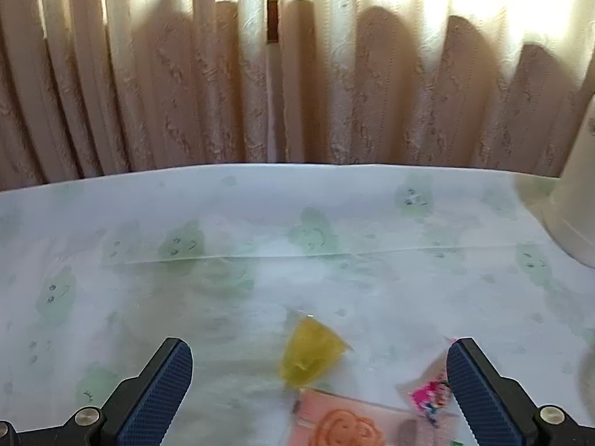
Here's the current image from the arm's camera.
**Question:** Suppose the pink wrapped sweet stays put and the yellow packet @ (310, 358) gets nudged toward it. Seen from the camera, does the yellow packet @ (310, 358) slide left or right?
a) left
b) right
**Answer:** b

**Question:** In a horizontally flipped print of this photo, which half, left or right, should you tell a friend to check for the pink wrapped sweet?
a) left
b) right
**Answer:** a

